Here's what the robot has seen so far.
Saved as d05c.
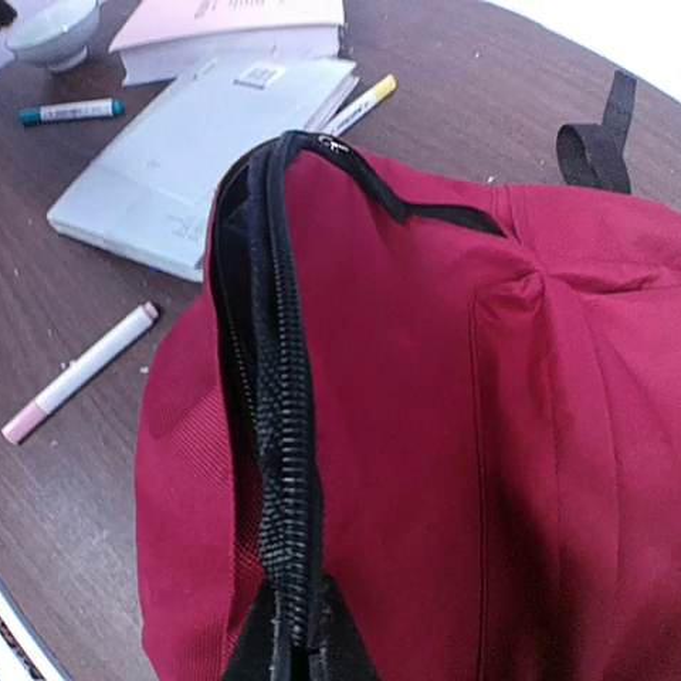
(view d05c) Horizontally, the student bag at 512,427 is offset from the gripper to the right.
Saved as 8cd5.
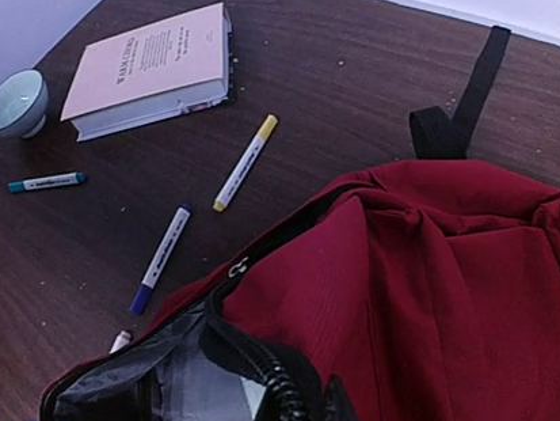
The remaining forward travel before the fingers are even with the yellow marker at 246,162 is 14.5 inches.
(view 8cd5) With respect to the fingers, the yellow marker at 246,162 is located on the left.
